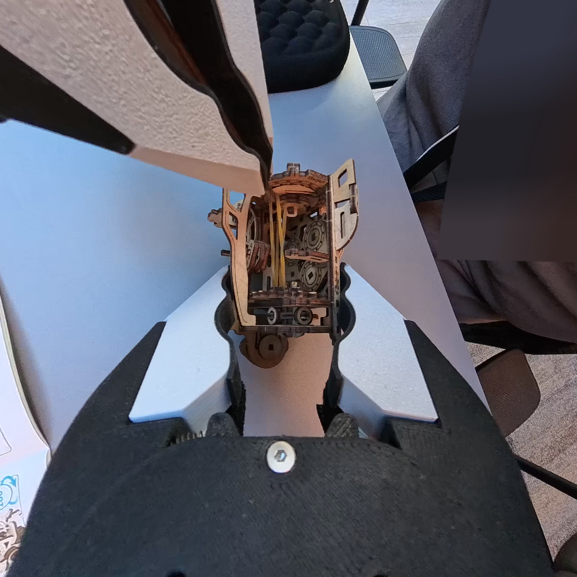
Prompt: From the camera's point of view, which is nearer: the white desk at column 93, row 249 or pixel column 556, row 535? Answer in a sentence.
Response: Of the white desk at column 93, row 249 and pixel column 556, row 535, nearest the camera position is the white desk at column 93, row 249.

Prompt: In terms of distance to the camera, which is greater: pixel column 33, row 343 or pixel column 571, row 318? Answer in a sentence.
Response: Between pixel column 33, row 343 and pixel column 571, row 318, the object deeper in the scene is pixel column 571, row 318.

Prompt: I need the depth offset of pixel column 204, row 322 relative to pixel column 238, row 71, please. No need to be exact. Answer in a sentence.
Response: Relative to pixel column 238, row 71, pixel column 204, row 322 is further back by 1 inch.

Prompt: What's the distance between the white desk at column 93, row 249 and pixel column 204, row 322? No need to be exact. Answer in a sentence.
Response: The distance separating the white desk at column 93, row 249 and pixel column 204, row 322 is roughly 5 inches.

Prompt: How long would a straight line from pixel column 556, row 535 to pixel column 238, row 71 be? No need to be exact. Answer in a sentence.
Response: A straight line from pixel column 556, row 535 to pixel column 238, row 71 would be 77 inches long.

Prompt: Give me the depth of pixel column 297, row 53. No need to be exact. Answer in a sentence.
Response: The distance between the lens and pixel column 297, row 53 is 7 inches.

